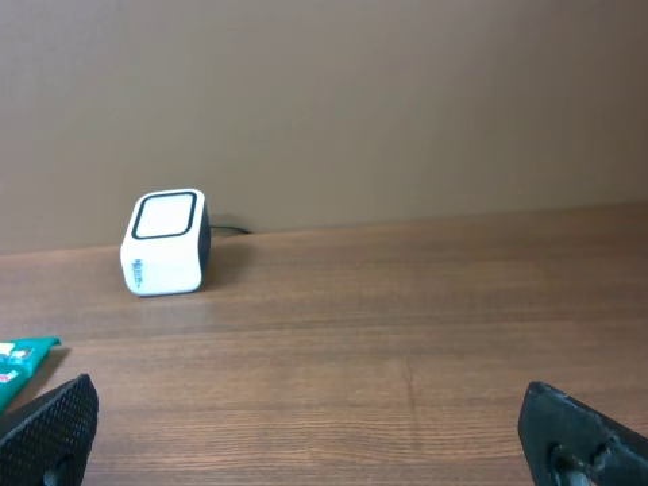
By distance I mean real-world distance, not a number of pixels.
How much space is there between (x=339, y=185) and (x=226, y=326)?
0.267 m

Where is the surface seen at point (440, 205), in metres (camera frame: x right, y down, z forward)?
(0.166, -0.053, 0.630)

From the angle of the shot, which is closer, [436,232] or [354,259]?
[354,259]

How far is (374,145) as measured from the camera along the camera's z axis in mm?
588

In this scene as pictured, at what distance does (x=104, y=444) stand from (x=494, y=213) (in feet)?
1.815

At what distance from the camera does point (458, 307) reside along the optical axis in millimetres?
441

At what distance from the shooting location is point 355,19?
518mm

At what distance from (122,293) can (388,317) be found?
0.313 meters

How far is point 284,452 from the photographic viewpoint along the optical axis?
11.82 inches

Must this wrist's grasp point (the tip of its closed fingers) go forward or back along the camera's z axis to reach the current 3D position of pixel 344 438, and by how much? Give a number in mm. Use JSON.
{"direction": "forward", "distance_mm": 214}

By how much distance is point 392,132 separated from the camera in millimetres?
582

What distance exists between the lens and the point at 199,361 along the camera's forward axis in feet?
1.290

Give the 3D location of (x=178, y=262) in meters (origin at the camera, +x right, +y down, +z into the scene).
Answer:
(-0.162, 0.022, 0.484)

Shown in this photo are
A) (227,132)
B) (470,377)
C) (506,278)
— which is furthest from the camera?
(227,132)

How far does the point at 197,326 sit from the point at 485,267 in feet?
1.063

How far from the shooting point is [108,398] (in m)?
0.357

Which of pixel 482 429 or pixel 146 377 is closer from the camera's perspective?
pixel 482 429

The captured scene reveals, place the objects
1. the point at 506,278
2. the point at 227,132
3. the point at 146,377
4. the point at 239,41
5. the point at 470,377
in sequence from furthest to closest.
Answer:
the point at 227,132
the point at 239,41
the point at 506,278
the point at 146,377
the point at 470,377

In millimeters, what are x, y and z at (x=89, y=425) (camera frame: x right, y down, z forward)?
(-50, 39, 91)

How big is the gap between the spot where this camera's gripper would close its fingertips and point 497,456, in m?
0.248

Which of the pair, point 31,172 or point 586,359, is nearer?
point 586,359

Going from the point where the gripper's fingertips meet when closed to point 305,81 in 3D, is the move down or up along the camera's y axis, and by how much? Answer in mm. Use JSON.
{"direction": "up", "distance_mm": 238}

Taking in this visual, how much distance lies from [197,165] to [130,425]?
1.191 ft

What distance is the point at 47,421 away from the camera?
7.6cm

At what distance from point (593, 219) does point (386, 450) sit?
47.3cm

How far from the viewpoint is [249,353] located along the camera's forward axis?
39.8 centimetres

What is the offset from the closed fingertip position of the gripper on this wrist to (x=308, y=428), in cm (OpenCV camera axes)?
(-0.8, 10.0, 22.3)
